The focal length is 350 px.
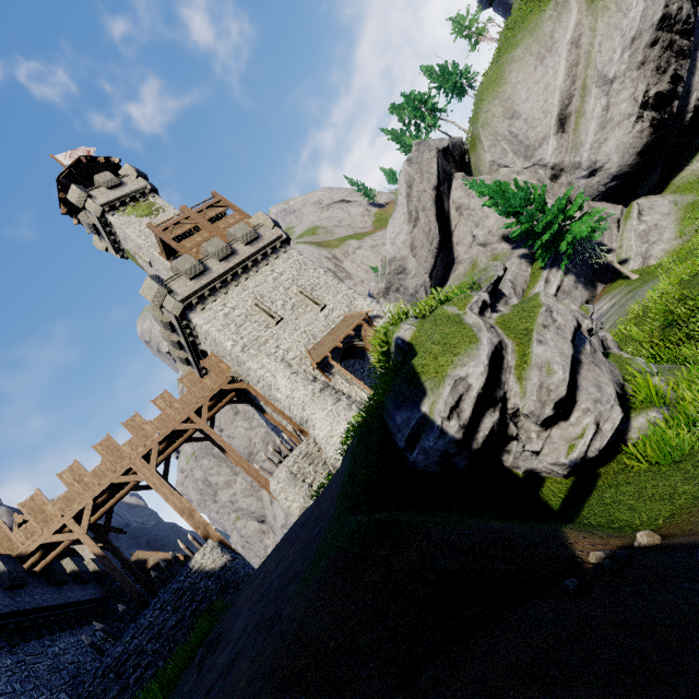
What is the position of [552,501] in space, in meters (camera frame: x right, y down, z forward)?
(4.03, 3.03, 6.96)

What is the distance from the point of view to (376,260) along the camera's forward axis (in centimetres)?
5294

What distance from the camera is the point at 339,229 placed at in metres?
64.1

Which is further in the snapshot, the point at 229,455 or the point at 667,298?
the point at 229,455

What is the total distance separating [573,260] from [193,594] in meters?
32.9

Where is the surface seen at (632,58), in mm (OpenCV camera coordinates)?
(20907, -21471, 25781)

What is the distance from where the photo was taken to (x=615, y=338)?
58.2ft

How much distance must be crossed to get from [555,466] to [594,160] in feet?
102

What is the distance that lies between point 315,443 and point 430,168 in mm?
27466

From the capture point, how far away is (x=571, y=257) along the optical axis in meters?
26.5

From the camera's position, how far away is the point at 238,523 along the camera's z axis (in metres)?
63.1

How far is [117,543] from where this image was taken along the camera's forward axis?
32.8 metres

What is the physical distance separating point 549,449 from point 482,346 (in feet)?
8.46

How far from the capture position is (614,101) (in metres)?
26.7

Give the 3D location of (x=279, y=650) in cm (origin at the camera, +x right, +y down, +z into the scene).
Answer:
(-101, 432, 502)

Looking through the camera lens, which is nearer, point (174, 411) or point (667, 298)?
point (667, 298)

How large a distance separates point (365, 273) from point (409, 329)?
44.9 meters

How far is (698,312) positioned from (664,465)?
10260 millimetres

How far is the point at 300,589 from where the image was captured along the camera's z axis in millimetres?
6160

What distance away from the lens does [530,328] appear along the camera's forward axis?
7715mm

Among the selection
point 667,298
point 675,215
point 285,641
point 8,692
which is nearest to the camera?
point 285,641

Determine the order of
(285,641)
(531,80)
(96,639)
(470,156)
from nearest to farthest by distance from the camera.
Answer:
1. (285,641)
2. (96,639)
3. (531,80)
4. (470,156)

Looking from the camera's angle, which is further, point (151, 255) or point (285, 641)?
point (151, 255)
